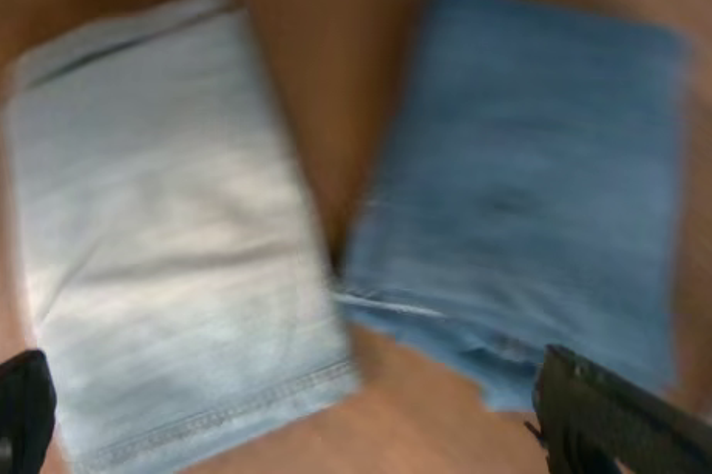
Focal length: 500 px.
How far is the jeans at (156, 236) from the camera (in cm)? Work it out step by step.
True size ≈ 16.1 cm
Edges: (17, 276), (305, 195)
Apparent size = √((305 − 17)² + (276 − 195)²) = 299 px
Depth = focal length × true size / apparent size = 500 × 16.1 / 299 = 26.9 cm
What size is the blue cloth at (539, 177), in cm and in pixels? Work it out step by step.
True size ≈ 24.6 cm
Edges: (491, 406), (574, 12)
Apparent size = √((574 − 491)² + (406 − 12)²) = 403 px
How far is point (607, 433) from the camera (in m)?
0.074
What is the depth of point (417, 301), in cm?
27.0
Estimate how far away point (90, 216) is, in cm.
26.5
